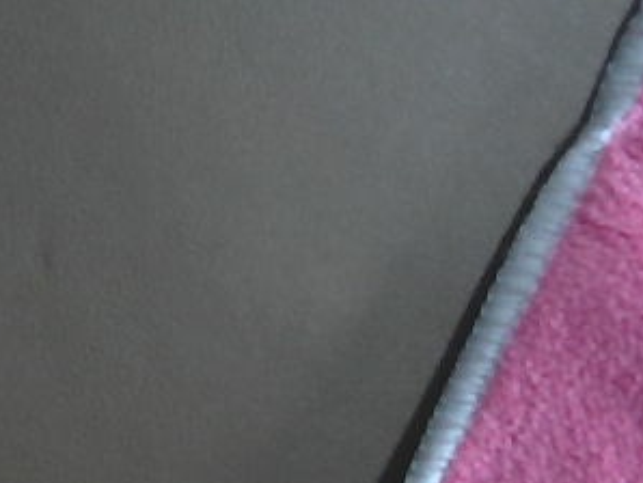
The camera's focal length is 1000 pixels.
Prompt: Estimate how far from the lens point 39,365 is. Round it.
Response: 15 cm.

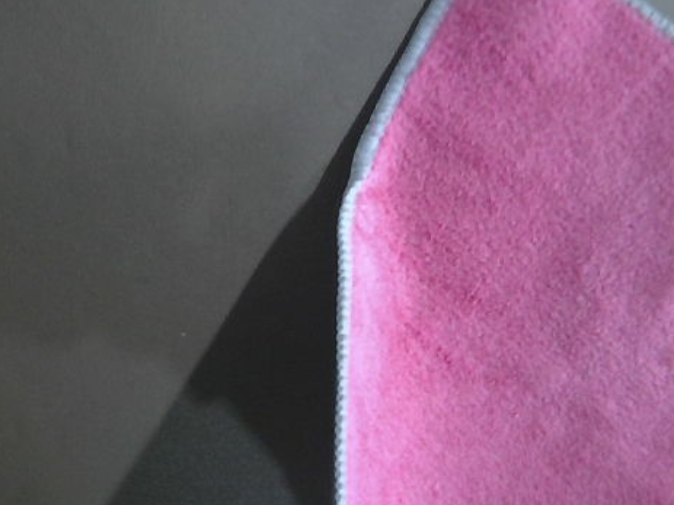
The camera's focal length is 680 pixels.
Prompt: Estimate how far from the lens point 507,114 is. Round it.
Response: 23 cm.

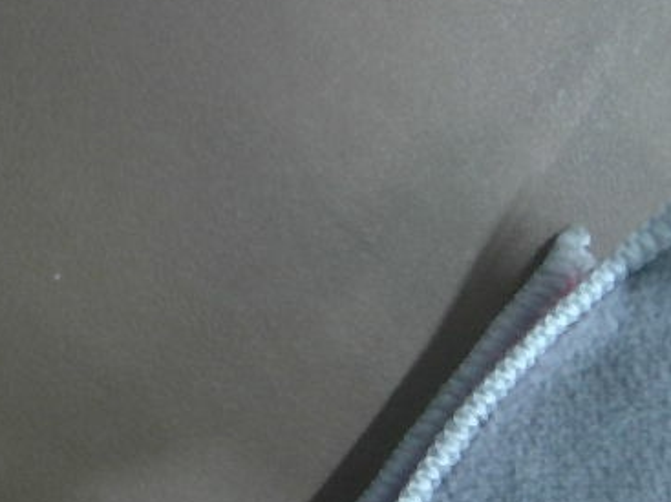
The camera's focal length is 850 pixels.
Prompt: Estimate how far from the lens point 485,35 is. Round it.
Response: 17 cm.

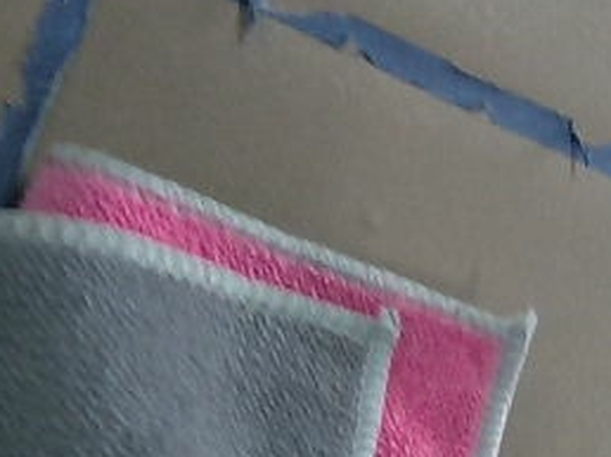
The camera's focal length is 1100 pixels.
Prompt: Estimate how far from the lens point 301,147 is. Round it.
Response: 27 cm.

